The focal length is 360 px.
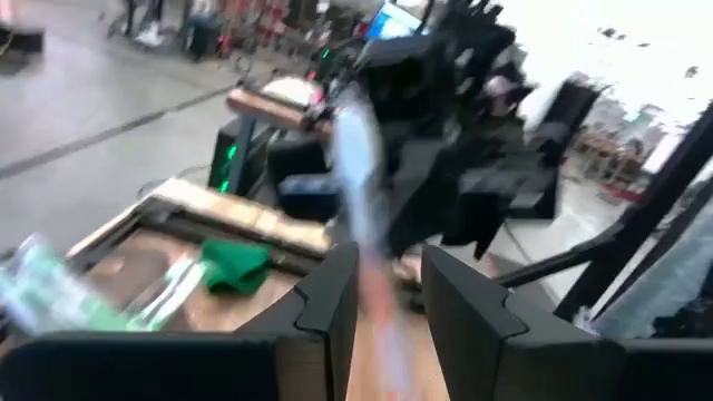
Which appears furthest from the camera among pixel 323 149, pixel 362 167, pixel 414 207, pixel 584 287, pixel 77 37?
pixel 77 37

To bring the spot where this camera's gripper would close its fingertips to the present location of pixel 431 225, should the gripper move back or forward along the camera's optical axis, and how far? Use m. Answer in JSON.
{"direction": "forward", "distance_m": 0.098}

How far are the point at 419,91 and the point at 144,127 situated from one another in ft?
10.935

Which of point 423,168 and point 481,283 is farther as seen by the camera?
point 423,168

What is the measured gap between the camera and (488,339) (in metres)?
0.063

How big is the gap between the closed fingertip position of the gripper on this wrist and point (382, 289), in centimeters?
4.7

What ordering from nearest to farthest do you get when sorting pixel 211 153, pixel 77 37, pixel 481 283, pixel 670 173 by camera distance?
pixel 481 283 < pixel 670 173 < pixel 211 153 < pixel 77 37

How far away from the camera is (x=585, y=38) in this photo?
182.25 inches

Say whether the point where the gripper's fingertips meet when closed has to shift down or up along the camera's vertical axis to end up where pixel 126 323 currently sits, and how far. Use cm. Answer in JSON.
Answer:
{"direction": "down", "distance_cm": 9.5}

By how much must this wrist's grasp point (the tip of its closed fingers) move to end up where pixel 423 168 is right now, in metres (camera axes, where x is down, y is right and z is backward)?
(-0.038, 0.025, -0.088)

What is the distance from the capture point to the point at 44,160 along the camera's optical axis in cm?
209.5

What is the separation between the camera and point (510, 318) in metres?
0.063

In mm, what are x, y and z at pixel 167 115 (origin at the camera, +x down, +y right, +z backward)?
(-824, -1784, -3347)

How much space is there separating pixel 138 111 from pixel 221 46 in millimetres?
2506

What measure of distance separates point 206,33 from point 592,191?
19.453 ft

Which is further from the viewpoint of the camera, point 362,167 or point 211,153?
point 211,153

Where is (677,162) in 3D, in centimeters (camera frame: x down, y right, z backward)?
(-5.7, 43.7, -48.8)

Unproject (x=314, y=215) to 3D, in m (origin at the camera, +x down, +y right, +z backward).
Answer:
(0.009, -0.032, -0.267)

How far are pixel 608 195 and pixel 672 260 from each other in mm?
3738

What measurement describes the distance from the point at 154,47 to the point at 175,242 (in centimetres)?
565.5

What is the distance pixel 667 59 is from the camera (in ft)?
14.444

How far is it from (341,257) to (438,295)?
0.026 meters

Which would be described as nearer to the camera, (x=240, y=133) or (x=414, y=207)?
(x=414, y=207)

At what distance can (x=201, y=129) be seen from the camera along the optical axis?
3351 mm

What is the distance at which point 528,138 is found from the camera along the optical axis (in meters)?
0.209

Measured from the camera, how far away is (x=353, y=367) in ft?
1.544

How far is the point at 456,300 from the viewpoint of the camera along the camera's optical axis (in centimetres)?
7.7
